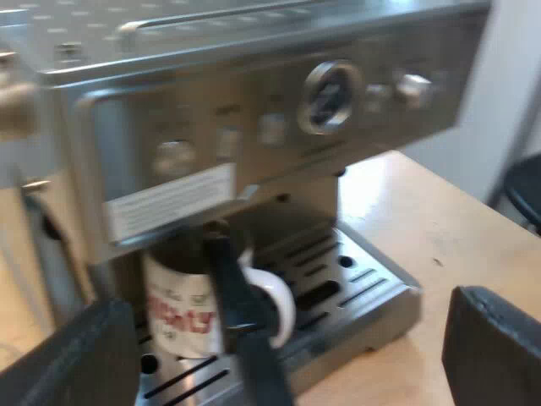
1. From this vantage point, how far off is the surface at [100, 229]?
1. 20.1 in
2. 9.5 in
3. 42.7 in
2
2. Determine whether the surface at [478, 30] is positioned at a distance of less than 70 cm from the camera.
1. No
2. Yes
2
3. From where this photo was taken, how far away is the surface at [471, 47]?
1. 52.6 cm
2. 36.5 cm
2
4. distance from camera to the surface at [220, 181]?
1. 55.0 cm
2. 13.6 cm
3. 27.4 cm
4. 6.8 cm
3
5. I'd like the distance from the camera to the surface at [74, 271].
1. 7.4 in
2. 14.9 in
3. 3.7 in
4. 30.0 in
2
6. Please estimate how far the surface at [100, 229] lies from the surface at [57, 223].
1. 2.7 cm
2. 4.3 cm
2
